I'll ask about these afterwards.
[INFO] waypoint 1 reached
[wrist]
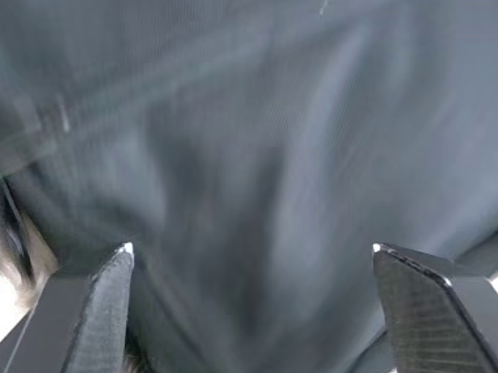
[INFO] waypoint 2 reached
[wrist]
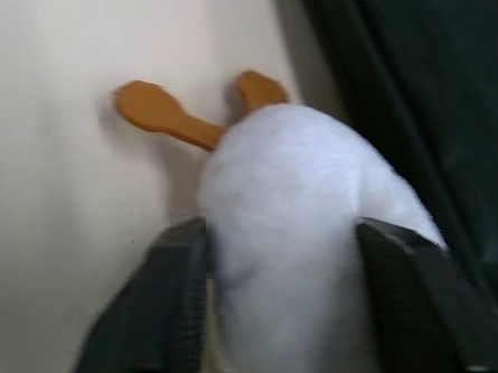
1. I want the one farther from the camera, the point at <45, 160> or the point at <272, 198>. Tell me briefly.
The point at <45, 160> is deeper.
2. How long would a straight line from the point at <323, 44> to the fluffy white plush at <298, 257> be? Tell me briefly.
My estimate is 11.1 cm.
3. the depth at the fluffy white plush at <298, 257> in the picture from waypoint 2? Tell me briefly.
Depth: 8.8 cm.
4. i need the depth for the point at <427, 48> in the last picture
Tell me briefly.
I'd say 14.1 cm.
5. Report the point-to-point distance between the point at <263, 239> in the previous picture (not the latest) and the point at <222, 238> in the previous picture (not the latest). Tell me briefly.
Estimated: 1.0 cm.
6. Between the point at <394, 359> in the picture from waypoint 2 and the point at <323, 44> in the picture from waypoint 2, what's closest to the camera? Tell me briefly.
The point at <394, 359> in the picture from waypoint 2, it seems.
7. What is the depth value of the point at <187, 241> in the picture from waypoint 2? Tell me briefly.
Its depth is about 7.7 cm.
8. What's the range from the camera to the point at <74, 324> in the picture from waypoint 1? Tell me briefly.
Roughly 6.7 cm.
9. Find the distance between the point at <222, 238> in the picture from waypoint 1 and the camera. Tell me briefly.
Somewhere near 13.1 cm.
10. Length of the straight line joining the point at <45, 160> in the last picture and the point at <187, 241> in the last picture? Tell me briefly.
I get 5.9 cm.
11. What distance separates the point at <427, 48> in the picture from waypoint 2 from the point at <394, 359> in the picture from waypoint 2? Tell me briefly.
Approximately 10.3 cm.
